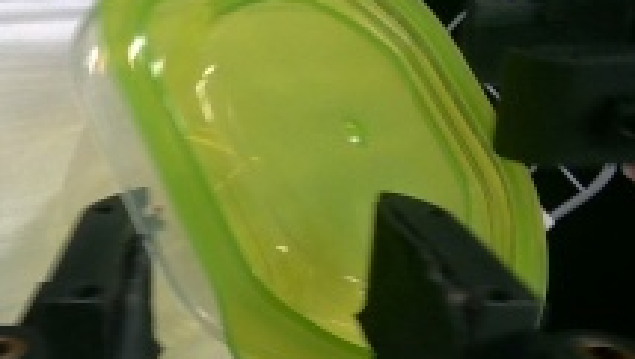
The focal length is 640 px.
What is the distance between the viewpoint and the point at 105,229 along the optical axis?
0.094 m

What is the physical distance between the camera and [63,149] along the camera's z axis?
169 millimetres

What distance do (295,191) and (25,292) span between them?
2.73 inches

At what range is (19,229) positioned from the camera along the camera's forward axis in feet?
0.475

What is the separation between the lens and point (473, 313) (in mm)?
81

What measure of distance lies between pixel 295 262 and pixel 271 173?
0.024 m

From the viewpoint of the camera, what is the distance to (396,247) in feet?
0.332

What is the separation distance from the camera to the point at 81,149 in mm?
173

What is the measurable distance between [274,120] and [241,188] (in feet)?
0.090

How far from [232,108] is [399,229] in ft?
0.238

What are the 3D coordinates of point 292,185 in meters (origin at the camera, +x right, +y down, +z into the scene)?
(-0.007, 0.002, 0.163)

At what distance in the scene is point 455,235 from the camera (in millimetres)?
100

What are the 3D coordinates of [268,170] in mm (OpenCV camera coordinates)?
(-12, -2, 159)

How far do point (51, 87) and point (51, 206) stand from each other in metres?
0.042

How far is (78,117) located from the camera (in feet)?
0.590

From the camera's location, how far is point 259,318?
11.3 centimetres

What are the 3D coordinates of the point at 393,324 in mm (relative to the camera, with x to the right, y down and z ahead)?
(11, 22, 99)

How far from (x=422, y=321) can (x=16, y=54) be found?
0.473ft
